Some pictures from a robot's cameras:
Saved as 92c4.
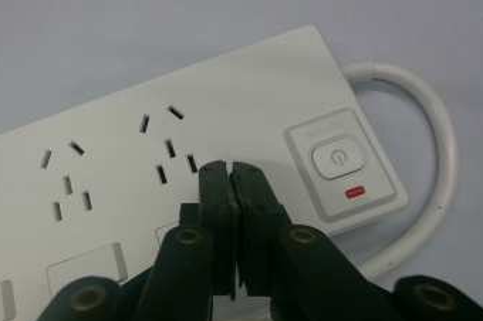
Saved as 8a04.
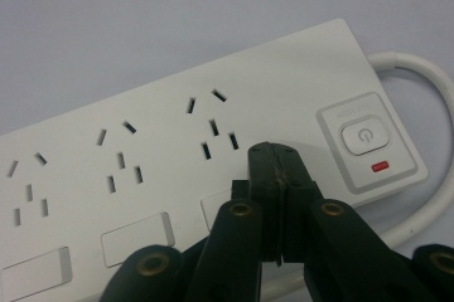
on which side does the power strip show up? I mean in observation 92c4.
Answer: Left
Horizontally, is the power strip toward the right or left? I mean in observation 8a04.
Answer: Left
